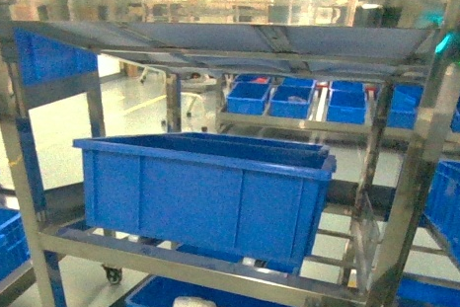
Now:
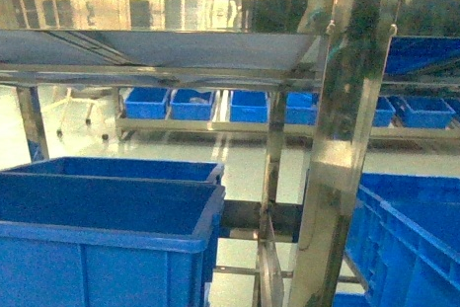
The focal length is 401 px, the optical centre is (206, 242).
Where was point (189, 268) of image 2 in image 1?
[316, 192]
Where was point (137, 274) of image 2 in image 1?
[279, 195]
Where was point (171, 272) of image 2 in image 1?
[303, 195]
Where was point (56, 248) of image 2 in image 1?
[225, 172]
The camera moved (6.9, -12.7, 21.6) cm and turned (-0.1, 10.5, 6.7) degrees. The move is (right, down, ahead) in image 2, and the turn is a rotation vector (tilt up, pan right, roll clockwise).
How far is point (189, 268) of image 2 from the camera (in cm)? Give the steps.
Match in image 1: (316, 192)
Lens distortion: small
Without the rotation = (316, 192) rotated by (0.1, -10.5, -6.7) degrees = (234, 185)
Shift in y = 185 - 268 = -83 px
Pixels from centre = 185 - 242 = -57 px
Depth = (focal length * move down - pixels from centre * move ahead) / shift = (401 * (-12.7) - (-57) * 21.6) / (-83) = (-5092.7 - (-1231.2)) / (-83) = -3861.5 / (-83) = 46.5 cm
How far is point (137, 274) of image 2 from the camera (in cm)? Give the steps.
Match in image 1: (279, 195)
Lens distortion: small
Without the rotation = (279, 195) rotated by (0.1, -10.5, -6.7) degrees = (199, 191)
Shift in y = 191 - 274 = -83 px
Pixels from centre = 191 - 242 = -51 px
Depth = (focal length * move down - pixels from centre * move ahead) / shift = (401 * (-12.7) - (-51) * 21.6) / (-83) = (-5092.7 - (-1101.6)) / (-83) = -3991.1 / (-83) = 48.1 cm
